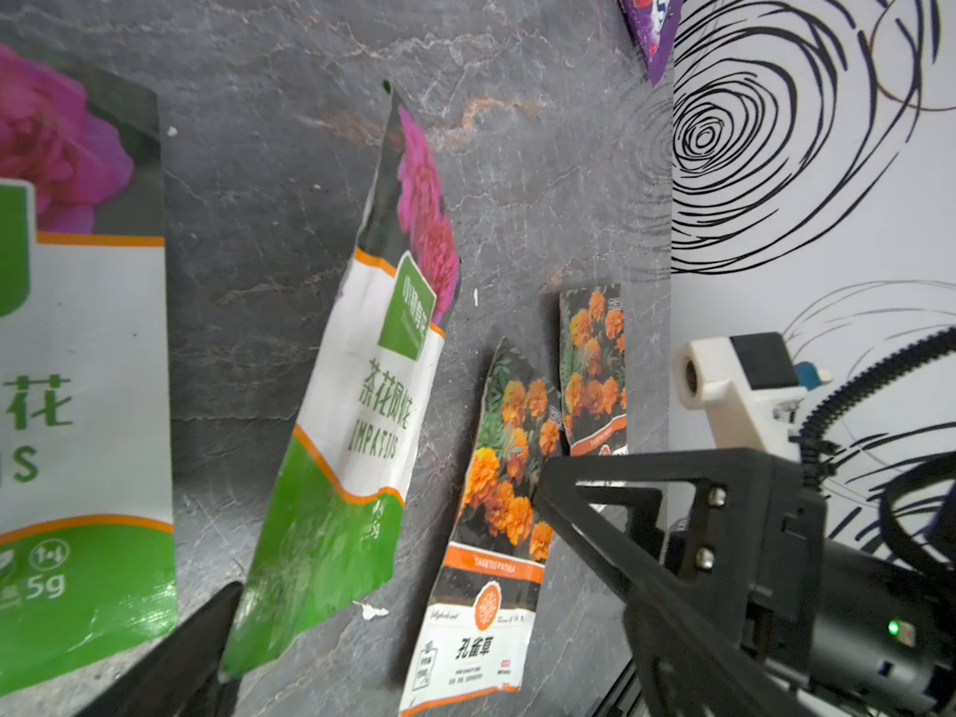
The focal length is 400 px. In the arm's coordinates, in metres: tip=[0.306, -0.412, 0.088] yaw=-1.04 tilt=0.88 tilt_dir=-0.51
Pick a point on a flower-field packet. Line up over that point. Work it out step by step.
Flower-field packet: pixel (468, 661)
Where the gripper would land: (292, 501)
Offset right in the image ~ 0.088 m
Offset up in the image ~ -0.104 m
Image right, in the arm's axes = (cos(yaw), sin(yaw)) = (cos(-1.04), sin(-1.04)) = (0.506, -0.862)
Image up, in the arm's axes = (-sin(yaw), cos(yaw)) = (0.862, 0.506)
Move = offset right * image right + offset up * image up = 0.088 * (0.506, -0.862) + (-0.104) * (0.862, 0.506) = (-0.045, -0.128) m
New position = tip + move = (0.306, -0.412) + (-0.045, -0.128) = (0.261, -0.540) m
Length of the move = sqrt((-0.045)**2 + (-0.128)**2) = 0.136 m
Lined up before moving (within 0.02 m)? 0.136 >= 0.02, so no
